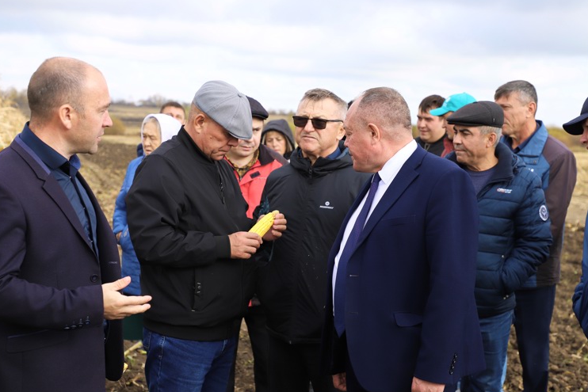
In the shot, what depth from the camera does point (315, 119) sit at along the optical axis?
4089mm

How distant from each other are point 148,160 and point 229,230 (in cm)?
59

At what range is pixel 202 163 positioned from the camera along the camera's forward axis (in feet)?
12.2

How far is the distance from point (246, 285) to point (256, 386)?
1397 mm

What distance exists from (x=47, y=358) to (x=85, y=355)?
0.18m

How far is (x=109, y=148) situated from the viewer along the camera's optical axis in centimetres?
3079

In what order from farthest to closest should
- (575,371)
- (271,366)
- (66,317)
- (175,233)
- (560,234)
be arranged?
(575,371), (560,234), (271,366), (175,233), (66,317)

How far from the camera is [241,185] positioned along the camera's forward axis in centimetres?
525

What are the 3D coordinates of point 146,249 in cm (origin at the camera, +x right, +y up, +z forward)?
(-76, -27, 344)

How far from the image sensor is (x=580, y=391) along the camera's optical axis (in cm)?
596

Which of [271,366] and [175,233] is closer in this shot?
[175,233]

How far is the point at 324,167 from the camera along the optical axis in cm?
406

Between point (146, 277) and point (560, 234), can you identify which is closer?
point (146, 277)

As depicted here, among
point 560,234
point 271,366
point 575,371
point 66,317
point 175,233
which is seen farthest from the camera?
point 575,371

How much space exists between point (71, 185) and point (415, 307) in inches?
63.7

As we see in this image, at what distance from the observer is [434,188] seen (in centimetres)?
301

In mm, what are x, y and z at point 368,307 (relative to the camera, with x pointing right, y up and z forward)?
(341, -508, 3069)

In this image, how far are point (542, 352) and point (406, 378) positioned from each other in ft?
7.98

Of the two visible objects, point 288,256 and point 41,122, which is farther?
point 288,256

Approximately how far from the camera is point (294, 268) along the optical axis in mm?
3945

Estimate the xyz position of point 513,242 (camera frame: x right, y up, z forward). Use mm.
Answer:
(1440, -306, 4438)

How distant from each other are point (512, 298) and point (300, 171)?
168 centimetres

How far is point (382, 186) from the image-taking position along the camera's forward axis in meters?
3.24
